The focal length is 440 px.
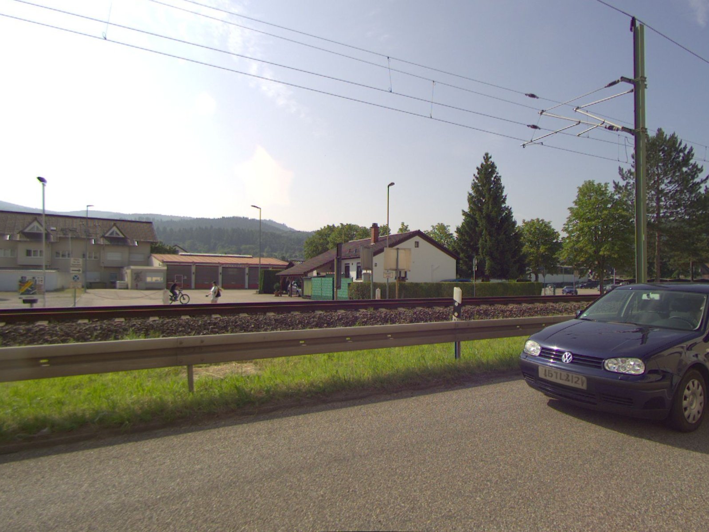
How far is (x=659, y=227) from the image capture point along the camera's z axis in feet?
136

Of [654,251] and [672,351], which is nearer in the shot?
[672,351]

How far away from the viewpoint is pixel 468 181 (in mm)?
43649

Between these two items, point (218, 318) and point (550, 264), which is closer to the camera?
point (218, 318)

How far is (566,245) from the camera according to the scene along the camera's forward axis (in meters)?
46.9

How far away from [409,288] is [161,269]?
47.8 m

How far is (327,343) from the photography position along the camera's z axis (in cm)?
572

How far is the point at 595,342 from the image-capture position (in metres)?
5.54

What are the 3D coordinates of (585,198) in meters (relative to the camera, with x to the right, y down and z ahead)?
(23.23, -6.52, 43.04)

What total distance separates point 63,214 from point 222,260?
28.4 m

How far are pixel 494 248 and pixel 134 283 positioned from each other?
4931 centimetres

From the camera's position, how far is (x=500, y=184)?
42379mm

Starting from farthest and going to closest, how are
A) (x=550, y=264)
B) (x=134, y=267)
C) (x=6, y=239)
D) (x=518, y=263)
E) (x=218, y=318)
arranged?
(x=6, y=239)
(x=134, y=267)
(x=550, y=264)
(x=518, y=263)
(x=218, y=318)

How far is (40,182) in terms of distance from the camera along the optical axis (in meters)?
21.2

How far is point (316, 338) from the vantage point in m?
5.75

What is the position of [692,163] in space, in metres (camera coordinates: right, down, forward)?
(33.07, -9.62, 41.44)

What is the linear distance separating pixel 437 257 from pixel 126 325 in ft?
111

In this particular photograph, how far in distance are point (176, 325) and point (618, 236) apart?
44.7 meters

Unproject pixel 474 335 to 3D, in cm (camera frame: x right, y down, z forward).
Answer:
(194, 108, 695)

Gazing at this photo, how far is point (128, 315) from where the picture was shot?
368 inches

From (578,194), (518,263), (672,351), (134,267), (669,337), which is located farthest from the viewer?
(134,267)

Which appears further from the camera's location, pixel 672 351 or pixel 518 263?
pixel 518 263

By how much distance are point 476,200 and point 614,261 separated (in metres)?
15.5
